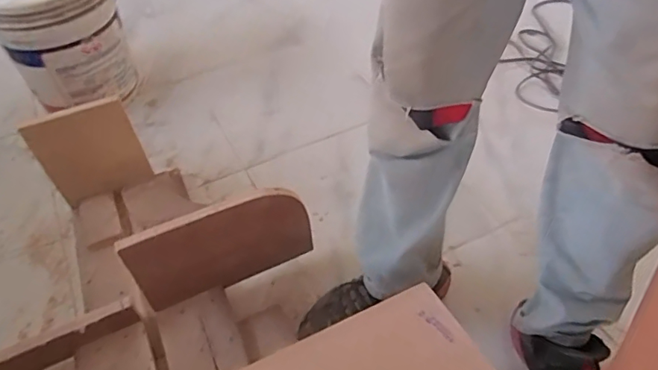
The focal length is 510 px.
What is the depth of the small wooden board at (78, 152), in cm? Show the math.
Edges: (44, 171), (133, 130)
True span ~ 19.8 cm
Apparent span = sqrt((133 - 44)**2 + (171 - 130)**2) = 98 px
Distance from the camera = focal length * true span / apparent span = 510 * 19.8 / 98 = 103.0 cm
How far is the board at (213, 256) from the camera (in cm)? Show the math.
Edges: (132, 276), (307, 212)
True span ~ 32.6 cm
Apparent span = sqrt((307 - 132)**2 + (276 - 212)**2) = 186 px
Distance from the camera = focal length * true span / apparent span = 510 * 32.6 / 186 = 89.4 cm
